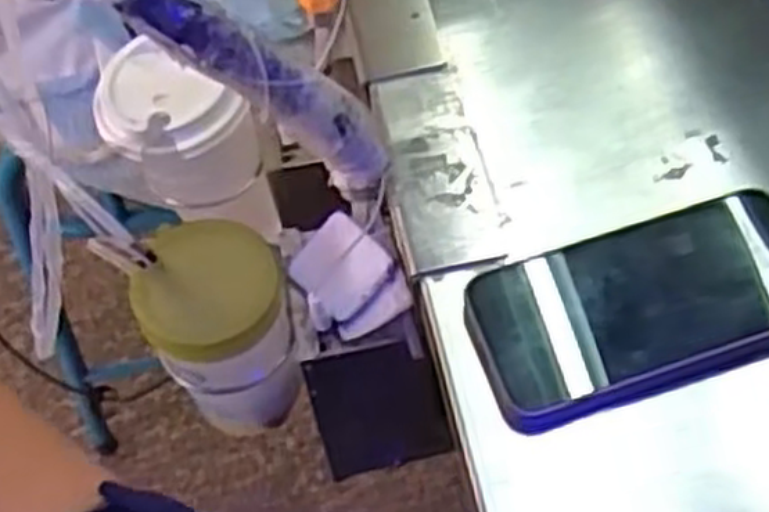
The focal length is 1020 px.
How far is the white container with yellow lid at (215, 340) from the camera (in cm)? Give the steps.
Opposite edges: (223, 219), (223, 432)
Real span ≈ 12.0 cm
Apparent span = 432 - 219 = 213 px
Distance = focal length * real span / apparent span = 1020 * 12.0 / 213 = 57.5 cm
